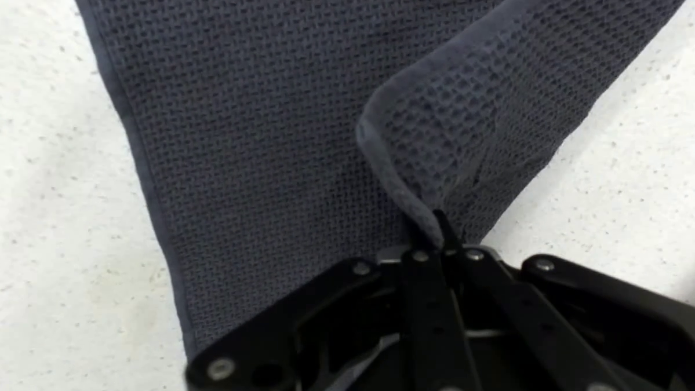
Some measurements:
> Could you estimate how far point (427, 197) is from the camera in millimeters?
~159 mm
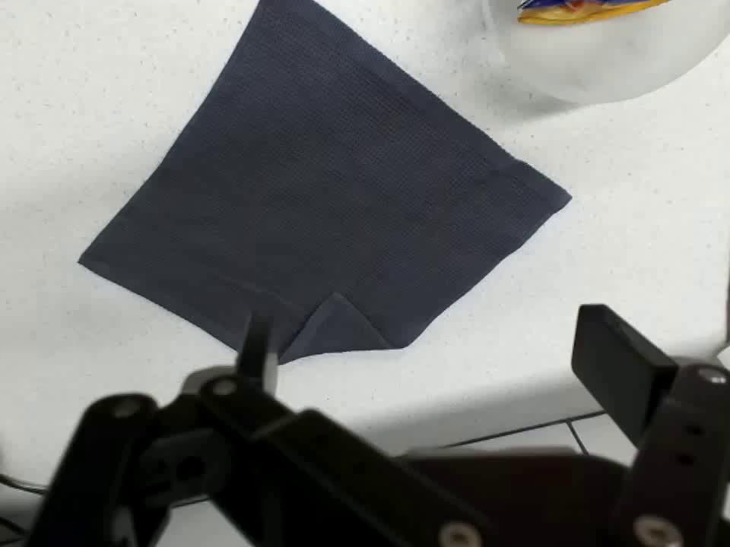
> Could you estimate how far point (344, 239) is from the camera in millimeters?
~574 mm
